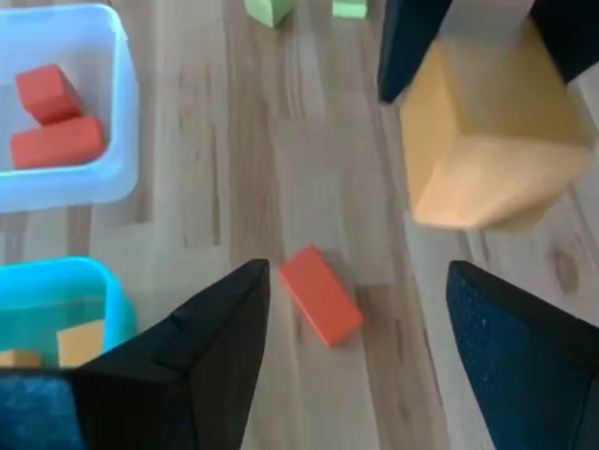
(1) need to line the fingers up with the red block at (323, 297), which way, left or right?
Solution: Left
(2) How far ahead, along the approach direction, is the red block at (323, 297) from the gripper fingers?
Solution: ~15.4 centimeters
(3) vertical gripper-frame offset to the red block at (323, 297)?
Solution: Down: 9.9 centimeters
